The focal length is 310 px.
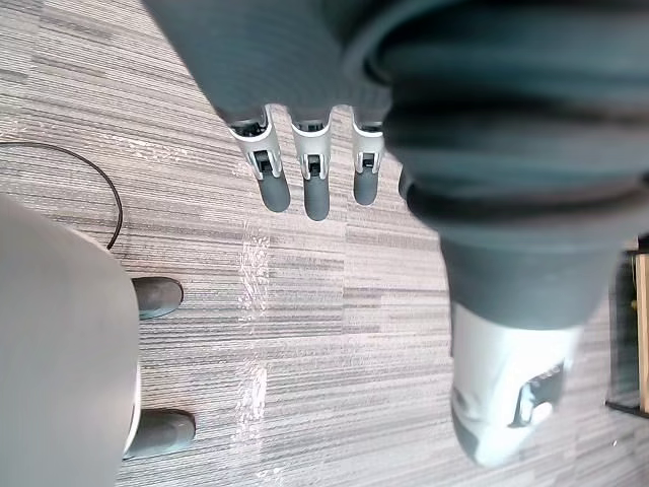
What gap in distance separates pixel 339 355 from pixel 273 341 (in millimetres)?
142

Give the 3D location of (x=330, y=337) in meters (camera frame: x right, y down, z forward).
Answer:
(-0.006, 0.172, 0.611)

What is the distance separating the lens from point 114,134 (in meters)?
0.47

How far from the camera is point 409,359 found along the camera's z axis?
694 mm

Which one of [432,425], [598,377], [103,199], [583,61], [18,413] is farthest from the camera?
[598,377]

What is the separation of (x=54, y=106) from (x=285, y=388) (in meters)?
0.58

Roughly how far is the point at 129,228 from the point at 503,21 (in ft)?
1.80

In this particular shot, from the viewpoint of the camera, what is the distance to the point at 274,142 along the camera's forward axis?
136mm

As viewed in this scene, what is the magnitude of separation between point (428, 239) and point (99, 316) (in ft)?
2.23

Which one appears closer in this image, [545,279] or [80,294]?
[545,279]

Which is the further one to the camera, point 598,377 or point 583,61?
point 598,377

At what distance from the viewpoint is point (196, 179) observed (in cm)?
51.6

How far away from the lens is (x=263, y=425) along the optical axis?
0.55 metres

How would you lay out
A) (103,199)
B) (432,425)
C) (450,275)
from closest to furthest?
1. (450,275)
2. (103,199)
3. (432,425)

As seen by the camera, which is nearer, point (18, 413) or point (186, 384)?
point (18, 413)

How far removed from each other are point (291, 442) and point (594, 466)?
45.99 inches

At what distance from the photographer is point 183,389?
1.629 ft

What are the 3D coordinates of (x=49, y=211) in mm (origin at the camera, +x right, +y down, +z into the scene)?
(-403, -57, 432)

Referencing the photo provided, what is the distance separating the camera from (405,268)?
702 mm

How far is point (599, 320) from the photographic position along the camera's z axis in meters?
1.10

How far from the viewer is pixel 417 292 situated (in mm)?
714

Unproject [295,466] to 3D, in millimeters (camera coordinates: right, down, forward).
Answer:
(-70, 399, 568)

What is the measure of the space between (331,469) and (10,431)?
621mm
